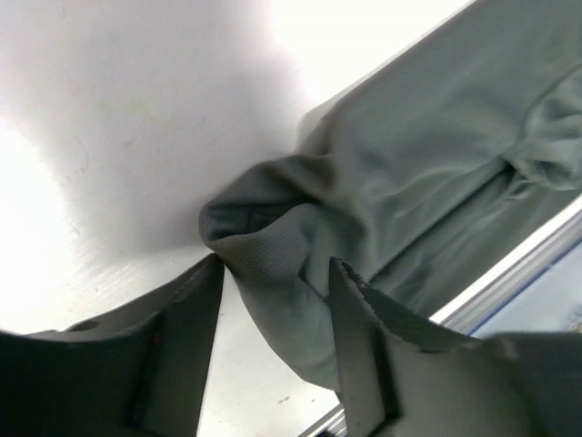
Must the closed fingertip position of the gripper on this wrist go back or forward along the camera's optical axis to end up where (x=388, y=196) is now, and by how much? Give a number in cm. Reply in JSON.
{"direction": "forward", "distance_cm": 3.2}

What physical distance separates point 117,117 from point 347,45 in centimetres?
8.9

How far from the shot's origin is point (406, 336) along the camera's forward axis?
7.0cm

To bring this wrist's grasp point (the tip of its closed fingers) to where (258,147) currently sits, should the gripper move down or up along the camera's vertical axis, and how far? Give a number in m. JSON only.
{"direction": "up", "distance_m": 0.047}

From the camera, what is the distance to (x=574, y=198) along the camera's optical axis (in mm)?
307

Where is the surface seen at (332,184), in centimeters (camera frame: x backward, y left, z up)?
(-15.7, -1.9, 1.6)

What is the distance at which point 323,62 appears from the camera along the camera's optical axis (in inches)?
5.39

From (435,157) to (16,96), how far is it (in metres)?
0.174

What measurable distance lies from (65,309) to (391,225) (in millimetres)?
162

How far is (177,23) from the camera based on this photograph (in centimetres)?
10.6

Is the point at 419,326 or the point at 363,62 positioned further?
the point at 363,62

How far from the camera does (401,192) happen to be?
18.8 centimetres

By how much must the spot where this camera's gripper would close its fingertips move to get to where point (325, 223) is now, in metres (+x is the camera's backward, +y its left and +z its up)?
(-0.023, -0.023, 0.016)

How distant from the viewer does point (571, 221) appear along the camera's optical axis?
383 mm

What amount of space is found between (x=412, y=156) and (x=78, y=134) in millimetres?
145

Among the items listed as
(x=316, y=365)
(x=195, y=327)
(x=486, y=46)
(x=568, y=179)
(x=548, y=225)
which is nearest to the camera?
(x=195, y=327)

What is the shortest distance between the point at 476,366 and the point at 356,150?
13.1 centimetres

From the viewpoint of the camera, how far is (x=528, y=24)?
17.5 centimetres

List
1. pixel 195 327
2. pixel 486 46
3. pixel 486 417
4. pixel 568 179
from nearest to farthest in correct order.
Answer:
pixel 486 417 < pixel 195 327 < pixel 486 46 < pixel 568 179

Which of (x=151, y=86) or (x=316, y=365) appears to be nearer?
(x=151, y=86)

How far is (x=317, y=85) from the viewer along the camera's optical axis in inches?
5.56

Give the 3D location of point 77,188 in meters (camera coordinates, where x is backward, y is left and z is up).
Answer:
(-0.118, 0.071, 0.011)

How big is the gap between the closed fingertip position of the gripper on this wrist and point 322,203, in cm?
3.6

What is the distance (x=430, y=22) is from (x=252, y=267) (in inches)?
5.05

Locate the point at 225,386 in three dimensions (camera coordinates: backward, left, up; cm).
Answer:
(-22.8, 4.2, -10.6)

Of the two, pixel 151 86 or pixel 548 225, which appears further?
pixel 548 225

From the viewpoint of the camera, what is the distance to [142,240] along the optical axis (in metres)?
0.141
